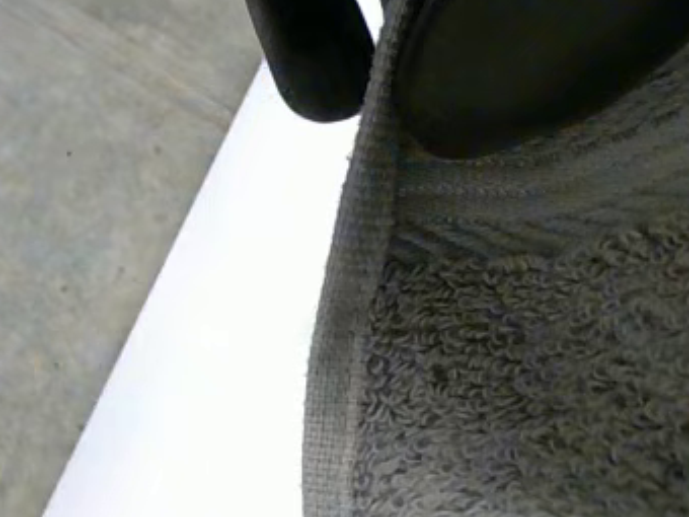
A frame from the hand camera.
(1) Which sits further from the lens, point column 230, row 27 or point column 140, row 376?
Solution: point column 230, row 27
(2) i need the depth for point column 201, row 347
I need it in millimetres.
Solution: roughly 405 mm
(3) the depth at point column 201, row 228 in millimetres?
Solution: roughly 504 mm
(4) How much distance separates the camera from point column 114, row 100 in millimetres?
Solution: roughly 524 mm
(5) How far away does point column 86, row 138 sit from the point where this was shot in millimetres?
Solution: roughly 514 mm
